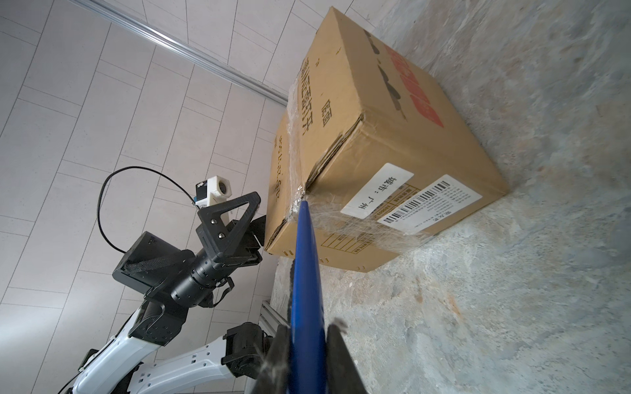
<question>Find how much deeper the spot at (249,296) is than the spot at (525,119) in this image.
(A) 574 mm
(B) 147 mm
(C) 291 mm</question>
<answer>A</answer>
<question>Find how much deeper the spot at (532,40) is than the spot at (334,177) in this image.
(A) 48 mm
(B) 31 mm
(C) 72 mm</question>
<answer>A</answer>
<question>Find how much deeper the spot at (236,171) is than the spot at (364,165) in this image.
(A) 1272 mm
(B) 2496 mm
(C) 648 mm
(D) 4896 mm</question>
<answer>C</answer>
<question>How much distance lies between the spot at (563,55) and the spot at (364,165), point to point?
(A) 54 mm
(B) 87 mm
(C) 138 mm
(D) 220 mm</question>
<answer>D</answer>
